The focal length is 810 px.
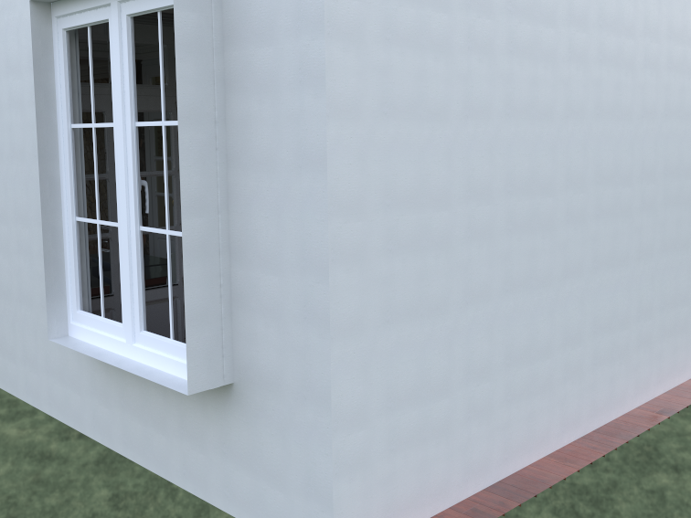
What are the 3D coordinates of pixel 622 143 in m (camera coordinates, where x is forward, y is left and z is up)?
(5.07, -1.76, 0.73)

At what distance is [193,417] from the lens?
431 centimetres

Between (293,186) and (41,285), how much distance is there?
109 inches

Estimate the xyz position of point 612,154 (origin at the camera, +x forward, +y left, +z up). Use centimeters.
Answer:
(500, -167, 65)

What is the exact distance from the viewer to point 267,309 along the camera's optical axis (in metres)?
3.74

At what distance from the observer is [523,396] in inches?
179

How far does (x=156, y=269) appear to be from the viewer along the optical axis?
6229 millimetres

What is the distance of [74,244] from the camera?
4.84 meters

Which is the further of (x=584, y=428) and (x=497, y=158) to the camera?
(x=584, y=428)

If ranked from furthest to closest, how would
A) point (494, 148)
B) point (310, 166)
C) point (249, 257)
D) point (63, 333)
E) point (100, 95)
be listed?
point (100, 95), point (63, 333), point (494, 148), point (249, 257), point (310, 166)

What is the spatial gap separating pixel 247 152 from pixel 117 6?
1.17 metres

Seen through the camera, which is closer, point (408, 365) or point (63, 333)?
point (408, 365)

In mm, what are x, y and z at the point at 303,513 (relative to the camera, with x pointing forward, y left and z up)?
(3722, 187, -1149)

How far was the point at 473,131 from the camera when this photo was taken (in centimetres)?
400

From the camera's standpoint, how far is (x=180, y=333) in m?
6.43

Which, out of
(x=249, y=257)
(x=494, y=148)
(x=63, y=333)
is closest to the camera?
(x=249, y=257)

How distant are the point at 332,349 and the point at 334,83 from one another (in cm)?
112

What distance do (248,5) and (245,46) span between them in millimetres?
182

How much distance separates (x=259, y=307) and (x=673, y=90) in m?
3.46

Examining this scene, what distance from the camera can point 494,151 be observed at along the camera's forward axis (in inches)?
163

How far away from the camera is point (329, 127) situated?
3.32 meters

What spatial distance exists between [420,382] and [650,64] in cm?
282

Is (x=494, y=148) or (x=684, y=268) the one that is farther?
(x=684, y=268)
